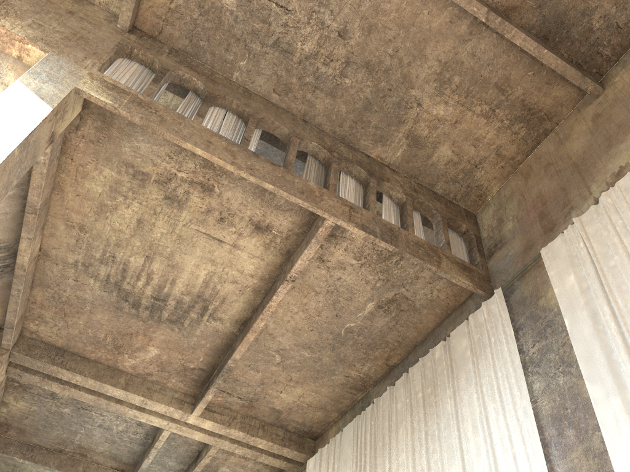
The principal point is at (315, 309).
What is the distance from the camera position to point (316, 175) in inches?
416

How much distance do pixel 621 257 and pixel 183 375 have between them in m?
10.1

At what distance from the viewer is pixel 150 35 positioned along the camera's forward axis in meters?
10.1

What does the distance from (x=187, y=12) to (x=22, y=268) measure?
231 inches

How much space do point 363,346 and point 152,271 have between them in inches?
195

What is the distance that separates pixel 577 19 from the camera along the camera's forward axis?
937cm

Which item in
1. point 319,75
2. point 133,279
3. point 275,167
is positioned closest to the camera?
point 275,167

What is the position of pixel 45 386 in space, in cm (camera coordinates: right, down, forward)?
(-681, 197, 1364)

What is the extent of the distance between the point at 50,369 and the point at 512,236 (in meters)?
11.0

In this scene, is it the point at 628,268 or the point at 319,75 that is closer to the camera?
the point at 628,268

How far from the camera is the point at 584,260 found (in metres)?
8.27

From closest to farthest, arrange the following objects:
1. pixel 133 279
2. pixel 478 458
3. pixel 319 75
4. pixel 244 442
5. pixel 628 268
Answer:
1. pixel 628 268
2. pixel 478 458
3. pixel 319 75
4. pixel 133 279
5. pixel 244 442

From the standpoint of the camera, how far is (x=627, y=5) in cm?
916

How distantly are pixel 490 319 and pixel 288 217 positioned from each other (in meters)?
4.17

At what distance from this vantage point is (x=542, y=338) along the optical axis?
8663 mm

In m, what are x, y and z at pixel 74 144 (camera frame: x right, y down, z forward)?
(-4.17, -2.86, 9.37)

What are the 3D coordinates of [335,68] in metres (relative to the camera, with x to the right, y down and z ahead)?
(0.39, -4.57, 10.27)

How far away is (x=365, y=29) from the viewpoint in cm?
975

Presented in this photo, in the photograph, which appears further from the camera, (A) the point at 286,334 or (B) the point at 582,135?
(A) the point at 286,334

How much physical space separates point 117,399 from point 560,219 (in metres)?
11.2

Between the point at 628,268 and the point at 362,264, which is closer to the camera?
the point at 628,268

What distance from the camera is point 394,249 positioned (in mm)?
9696

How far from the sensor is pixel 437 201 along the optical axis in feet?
38.4
